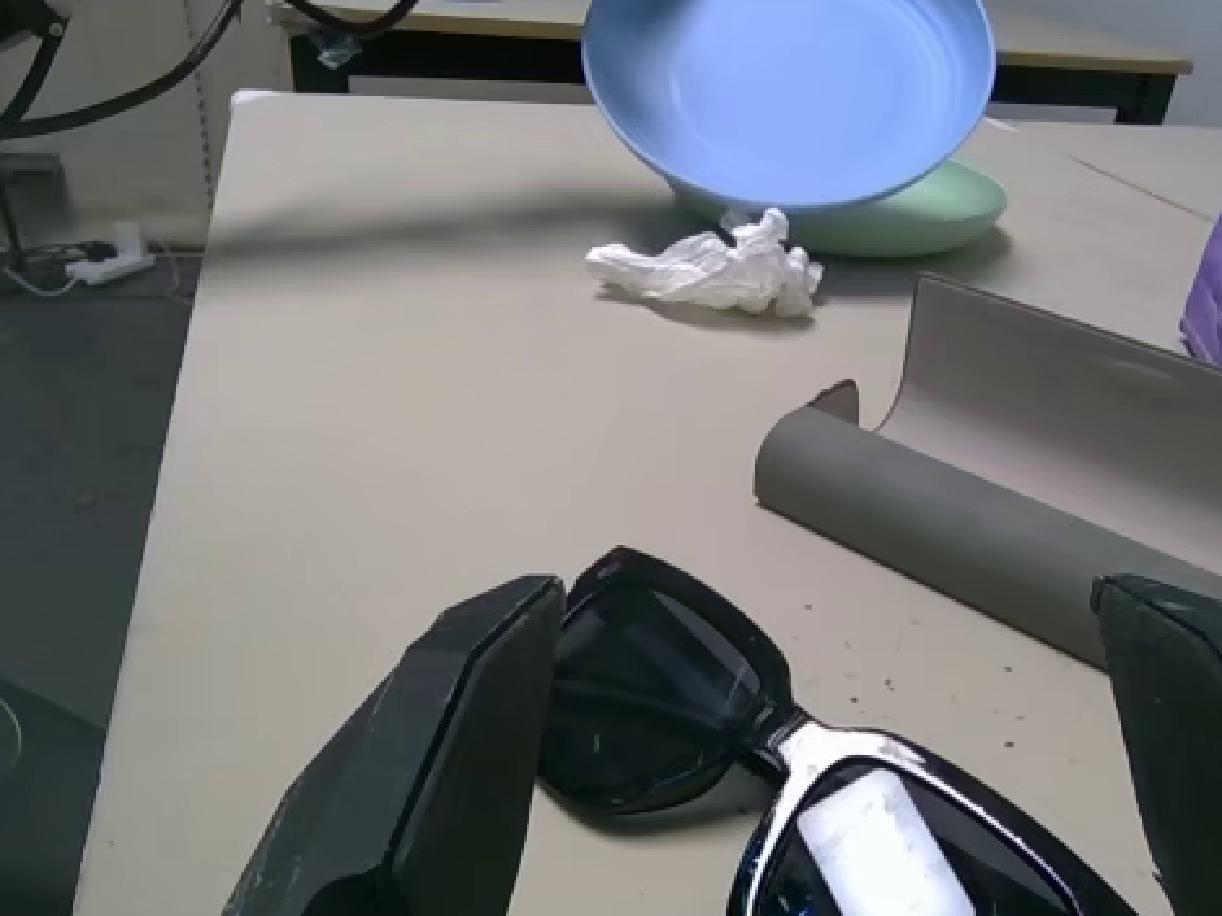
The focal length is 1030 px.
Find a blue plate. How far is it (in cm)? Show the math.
Position in the image: (797, 60)
Edge pixels: (585, 57), (994, 57)
Apparent size = 994 − 585 = 409 px
Real size ≈ 18.0 cm
Distance from the camera = focal length × real size / apparent size = 1030 × 18.0 / 409 = 45.3 cm
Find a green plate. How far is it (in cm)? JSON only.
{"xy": [873, 227], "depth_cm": 47.9}
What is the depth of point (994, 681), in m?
0.24
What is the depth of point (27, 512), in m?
1.38
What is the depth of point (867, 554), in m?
0.28
